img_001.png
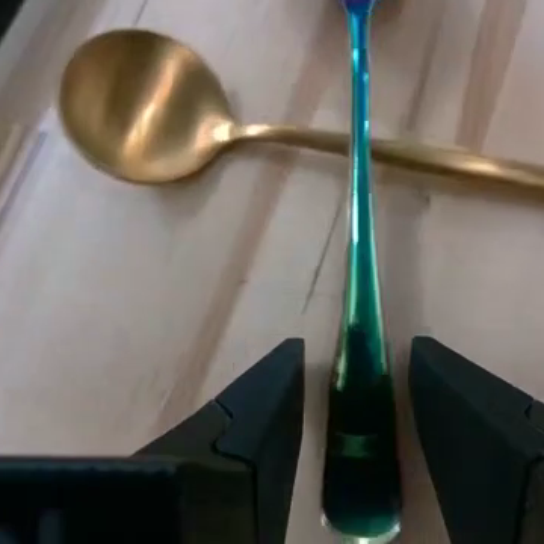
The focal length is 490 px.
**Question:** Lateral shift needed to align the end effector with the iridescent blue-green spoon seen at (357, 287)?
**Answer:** left: 2 mm

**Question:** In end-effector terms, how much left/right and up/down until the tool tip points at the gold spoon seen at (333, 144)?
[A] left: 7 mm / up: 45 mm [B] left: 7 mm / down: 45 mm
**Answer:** A

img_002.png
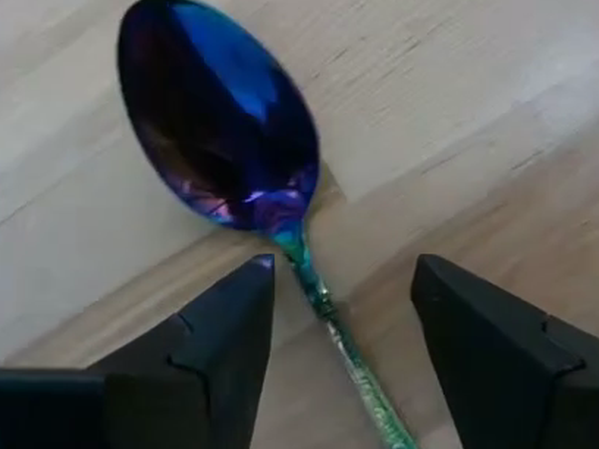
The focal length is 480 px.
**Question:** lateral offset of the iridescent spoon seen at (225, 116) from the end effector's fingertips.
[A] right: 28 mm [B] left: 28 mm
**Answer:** B

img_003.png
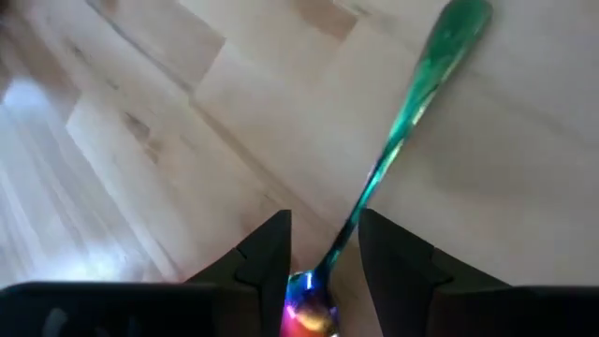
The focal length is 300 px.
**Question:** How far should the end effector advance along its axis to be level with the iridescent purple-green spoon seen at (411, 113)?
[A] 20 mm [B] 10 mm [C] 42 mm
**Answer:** A

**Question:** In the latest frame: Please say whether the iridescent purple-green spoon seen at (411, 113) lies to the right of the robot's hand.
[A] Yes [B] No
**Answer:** A

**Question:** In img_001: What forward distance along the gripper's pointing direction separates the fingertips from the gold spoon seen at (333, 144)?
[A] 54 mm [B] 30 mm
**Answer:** B

